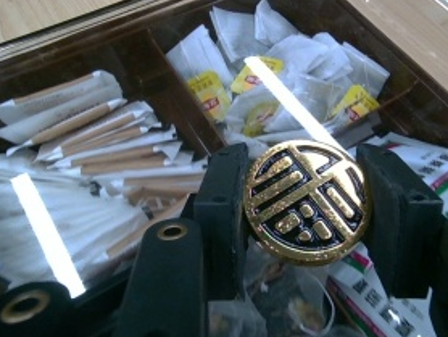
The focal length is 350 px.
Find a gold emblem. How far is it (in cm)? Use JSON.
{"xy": [306, 203], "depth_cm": 8.6}
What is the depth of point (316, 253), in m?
0.08
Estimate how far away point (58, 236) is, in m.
0.16
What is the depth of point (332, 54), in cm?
23.3
